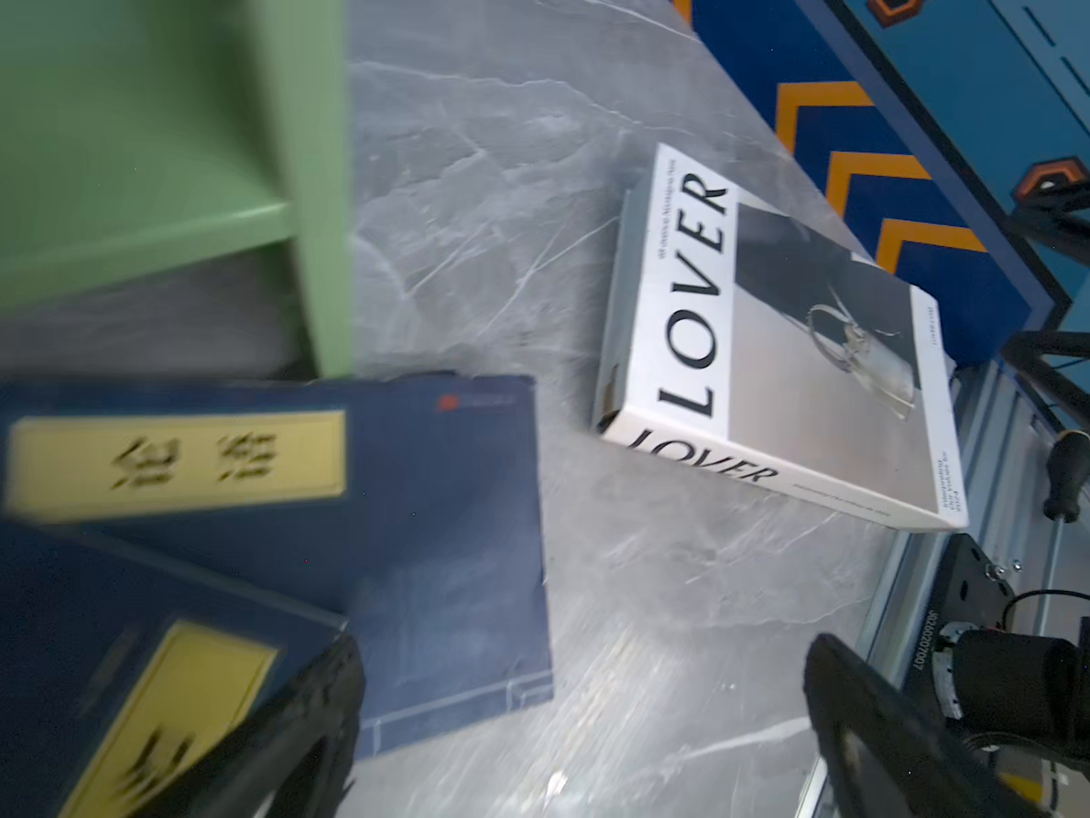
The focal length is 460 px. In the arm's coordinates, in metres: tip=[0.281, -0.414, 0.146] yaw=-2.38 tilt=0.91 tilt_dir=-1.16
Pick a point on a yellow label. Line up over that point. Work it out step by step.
Yellow label: at (88, 467)
Where the gripper would land: (474, 630)
Error right in the image ≈ -0.129 m
Error up in the image ≈ 0.049 m
Image right, in the arm's axes = (cos(yaw), sin(yaw)) = (cos(-2.38), sin(-2.38)) = (-0.724, -0.690)
Image up, in the arm's axes = (-sin(yaw), cos(yaw)) = (0.690, -0.724)
Move = error right · image right + error up · image up = -0.129 · (-0.724, -0.690) + 0.049 · (0.690, -0.724) = (0.127, 0.054) m
Goal = tip + move = (0.281, -0.414) + (0.127, 0.054) = (0.408, -0.360) m
Length of the move = √(0.127² + 0.054²) = 0.138 m
Lined up before moving (within 0.02 m)? 0.138 ≥ 0.02, so no
